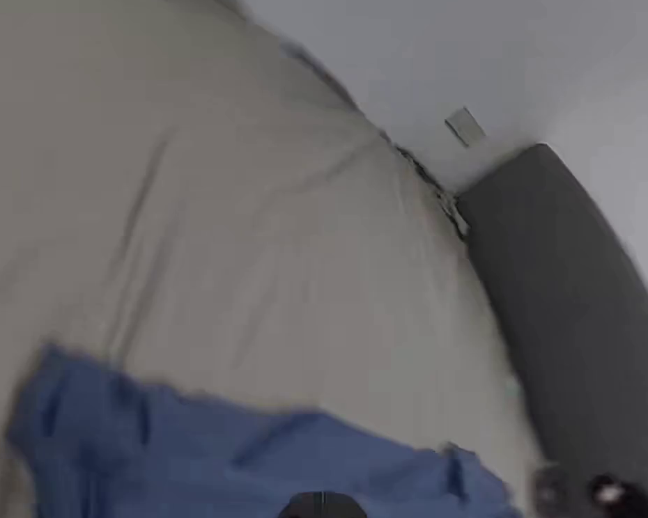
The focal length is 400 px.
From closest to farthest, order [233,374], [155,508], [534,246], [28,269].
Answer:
[155,508] < [28,269] < [233,374] < [534,246]

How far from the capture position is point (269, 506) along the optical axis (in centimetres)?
25.9

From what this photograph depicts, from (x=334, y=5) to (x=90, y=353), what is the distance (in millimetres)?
1236

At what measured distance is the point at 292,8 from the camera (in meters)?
1.095

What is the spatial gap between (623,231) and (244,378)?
4.572ft

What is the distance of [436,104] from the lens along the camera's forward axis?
1382mm

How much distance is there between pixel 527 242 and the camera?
1.310 m

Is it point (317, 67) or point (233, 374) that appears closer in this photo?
point (233, 374)

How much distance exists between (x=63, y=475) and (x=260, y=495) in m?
0.148

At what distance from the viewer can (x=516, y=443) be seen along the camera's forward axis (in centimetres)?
82.1

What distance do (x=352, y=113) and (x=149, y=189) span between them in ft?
3.241

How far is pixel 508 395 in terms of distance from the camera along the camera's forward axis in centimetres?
95.3

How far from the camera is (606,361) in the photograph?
3.019 feet

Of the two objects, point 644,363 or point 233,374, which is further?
point 644,363

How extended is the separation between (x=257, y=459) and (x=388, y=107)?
1.348 meters

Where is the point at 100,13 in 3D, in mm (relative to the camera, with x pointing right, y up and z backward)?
(-338, 399, -486)

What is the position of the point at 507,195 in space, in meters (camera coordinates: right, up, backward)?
(0.726, 0.272, -1.475)

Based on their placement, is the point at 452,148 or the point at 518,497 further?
the point at 452,148

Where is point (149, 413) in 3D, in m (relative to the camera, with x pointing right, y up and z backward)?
(-0.122, -0.104, -0.242)

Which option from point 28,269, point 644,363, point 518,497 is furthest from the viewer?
point 644,363

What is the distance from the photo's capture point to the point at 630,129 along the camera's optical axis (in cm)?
125.7

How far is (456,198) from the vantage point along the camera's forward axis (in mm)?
1670

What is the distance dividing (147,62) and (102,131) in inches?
8.30
